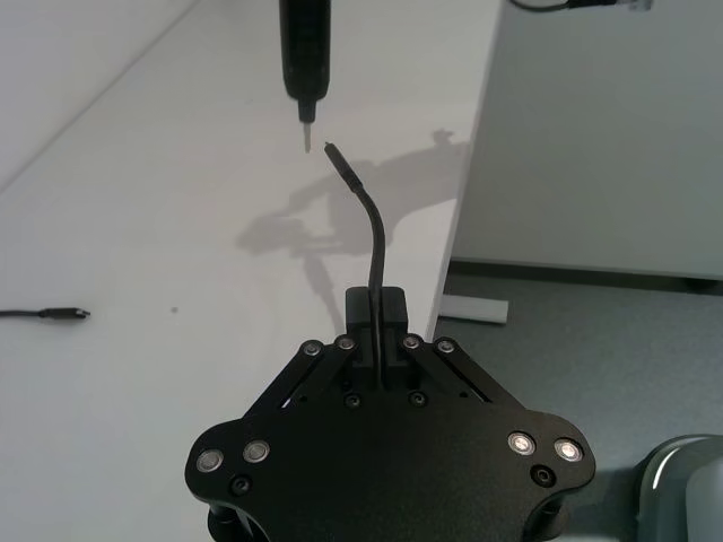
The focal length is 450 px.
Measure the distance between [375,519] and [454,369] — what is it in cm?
6.2

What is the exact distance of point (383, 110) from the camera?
0.42m

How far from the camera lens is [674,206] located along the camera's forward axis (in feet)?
3.34

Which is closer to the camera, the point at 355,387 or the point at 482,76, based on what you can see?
the point at 355,387

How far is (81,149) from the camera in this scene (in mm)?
501

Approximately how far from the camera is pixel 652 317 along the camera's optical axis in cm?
124.9

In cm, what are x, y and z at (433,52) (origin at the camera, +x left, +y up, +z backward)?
(-7.6, 23.2, -46.5)

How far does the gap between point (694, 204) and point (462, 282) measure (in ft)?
2.11

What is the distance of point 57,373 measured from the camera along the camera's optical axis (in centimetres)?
30.8

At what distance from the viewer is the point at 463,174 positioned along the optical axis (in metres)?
0.34

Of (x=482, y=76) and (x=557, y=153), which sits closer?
(x=482, y=76)

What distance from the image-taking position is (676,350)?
1.18m

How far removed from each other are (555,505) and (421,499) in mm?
30

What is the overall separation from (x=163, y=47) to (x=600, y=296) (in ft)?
4.17

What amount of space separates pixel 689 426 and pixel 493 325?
52.1cm

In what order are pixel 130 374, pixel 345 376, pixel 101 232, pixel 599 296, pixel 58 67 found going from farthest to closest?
1. pixel 599 296
2. pixel 58 67
3. pixel 101 232
4. pixel 130 374
5. pixel 345 376

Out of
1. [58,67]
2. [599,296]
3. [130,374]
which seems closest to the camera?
[130,374]

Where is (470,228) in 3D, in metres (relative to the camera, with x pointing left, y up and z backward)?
(-0.306, 0.123, -1.239)

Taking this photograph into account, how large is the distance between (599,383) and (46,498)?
4.005 feet

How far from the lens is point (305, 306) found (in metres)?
0.30

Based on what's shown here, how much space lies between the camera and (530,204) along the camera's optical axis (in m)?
1.11

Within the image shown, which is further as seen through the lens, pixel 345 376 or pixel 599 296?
pixel 599 296

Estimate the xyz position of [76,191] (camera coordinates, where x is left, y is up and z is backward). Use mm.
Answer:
(288, 82, -446)
